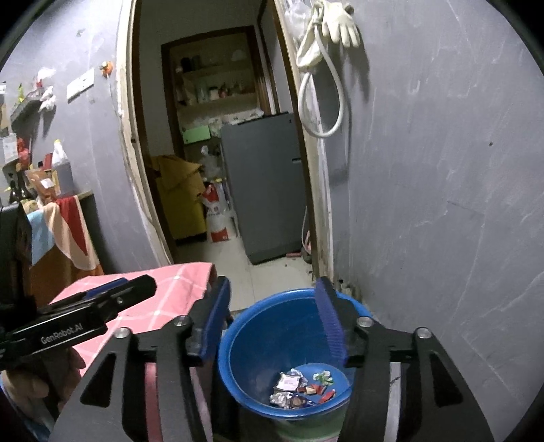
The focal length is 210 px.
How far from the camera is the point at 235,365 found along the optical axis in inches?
12.22

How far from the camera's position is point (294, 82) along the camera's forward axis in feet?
2.294

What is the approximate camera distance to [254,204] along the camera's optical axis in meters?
1.167

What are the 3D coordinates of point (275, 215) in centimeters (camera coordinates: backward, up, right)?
(-121.9, 6.7, 3.4)

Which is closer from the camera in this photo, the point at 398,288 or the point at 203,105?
the point at 398,288

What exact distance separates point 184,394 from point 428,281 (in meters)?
0.619

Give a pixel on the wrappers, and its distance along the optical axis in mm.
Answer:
[303, 388], 406 mm

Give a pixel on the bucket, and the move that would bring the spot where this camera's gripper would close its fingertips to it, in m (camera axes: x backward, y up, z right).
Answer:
(272,340), offset (-0.300, -0.225, 0.004)

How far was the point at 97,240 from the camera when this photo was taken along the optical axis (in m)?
0.696

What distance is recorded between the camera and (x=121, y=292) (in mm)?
116

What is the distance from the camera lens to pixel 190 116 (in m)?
1.686

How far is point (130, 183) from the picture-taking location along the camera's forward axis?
671 millimetres

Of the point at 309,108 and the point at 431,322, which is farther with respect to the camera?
the point at 309,108

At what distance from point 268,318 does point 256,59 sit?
6.956 ft

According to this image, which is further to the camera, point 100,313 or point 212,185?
point 212,185

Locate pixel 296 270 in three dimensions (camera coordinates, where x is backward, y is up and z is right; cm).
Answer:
(-119.5, -25.5, 15.4)

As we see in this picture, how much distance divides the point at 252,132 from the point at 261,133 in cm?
4.7

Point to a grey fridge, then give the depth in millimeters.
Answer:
(265, 184), 1143 millimeters

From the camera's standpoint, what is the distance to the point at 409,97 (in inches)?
13.96

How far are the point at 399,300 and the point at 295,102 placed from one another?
33.76 inches
